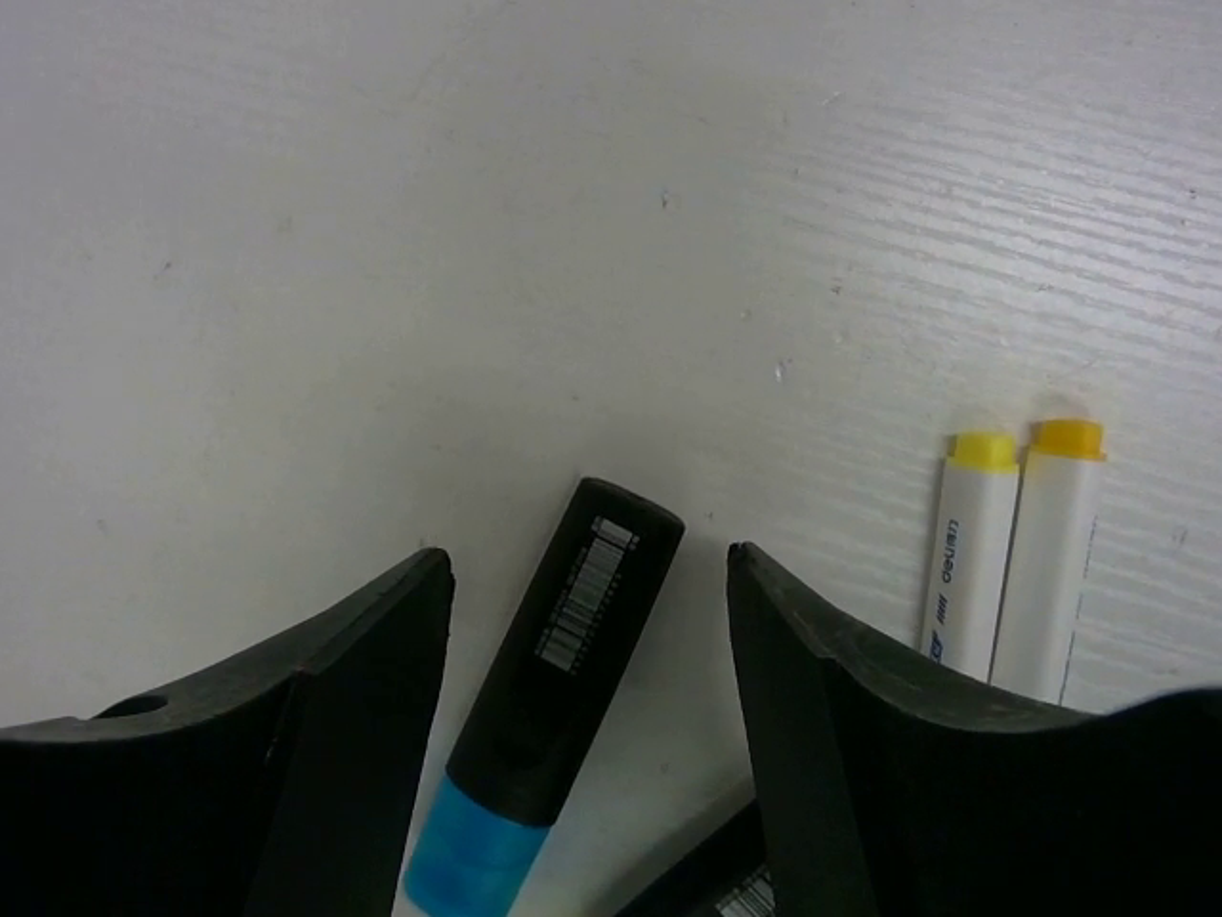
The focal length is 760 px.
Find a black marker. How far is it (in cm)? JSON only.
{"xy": [562, 660], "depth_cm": 15.2}
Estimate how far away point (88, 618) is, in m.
0.20
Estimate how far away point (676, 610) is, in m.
0.16
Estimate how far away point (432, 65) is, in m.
0.16
